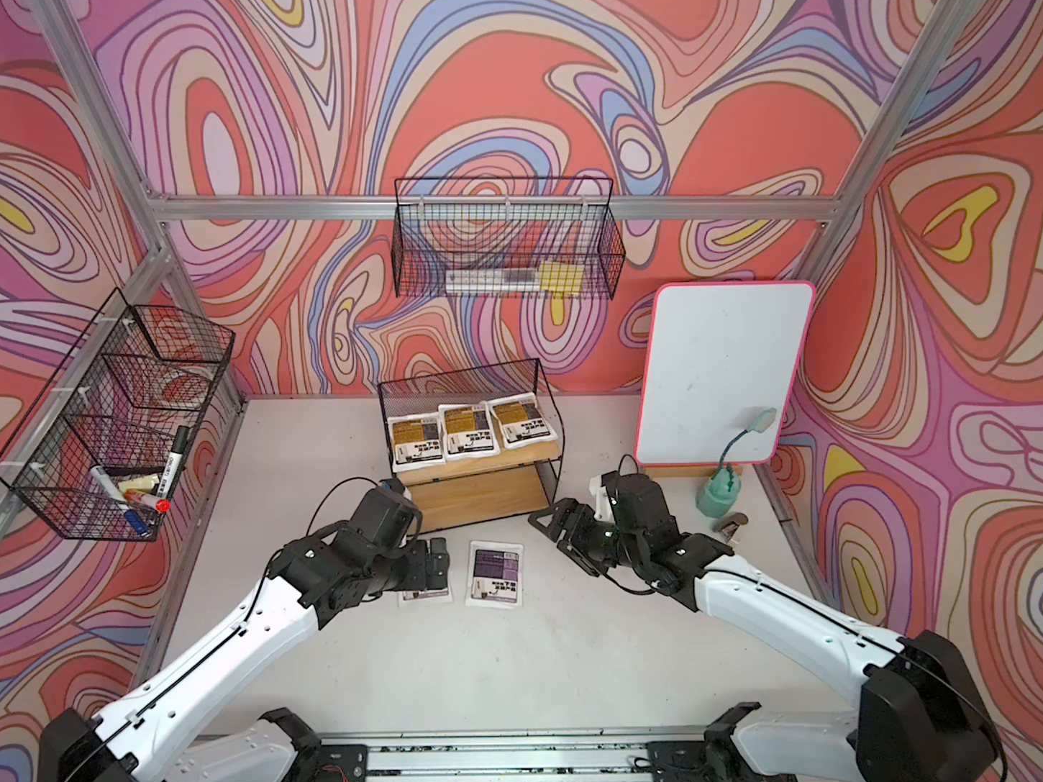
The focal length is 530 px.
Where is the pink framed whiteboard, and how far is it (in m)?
(708, 369), 0.963 m
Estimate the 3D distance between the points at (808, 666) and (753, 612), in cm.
6.2
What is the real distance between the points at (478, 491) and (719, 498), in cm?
45.3
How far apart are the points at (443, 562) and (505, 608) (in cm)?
26.7
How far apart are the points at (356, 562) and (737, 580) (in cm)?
40.5
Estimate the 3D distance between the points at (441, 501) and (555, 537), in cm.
32.6
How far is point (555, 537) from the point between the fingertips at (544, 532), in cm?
9.0
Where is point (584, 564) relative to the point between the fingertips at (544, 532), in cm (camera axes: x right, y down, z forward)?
4.6, 3.5, -7.6
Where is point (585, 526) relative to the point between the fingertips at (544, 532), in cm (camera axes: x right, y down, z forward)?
4.4, -2.2, -9.0
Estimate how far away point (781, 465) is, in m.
1.120
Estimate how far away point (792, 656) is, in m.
0.508
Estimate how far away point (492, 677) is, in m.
0.839
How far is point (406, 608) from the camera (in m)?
0.908
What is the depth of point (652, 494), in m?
0.641
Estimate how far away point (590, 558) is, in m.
0.750
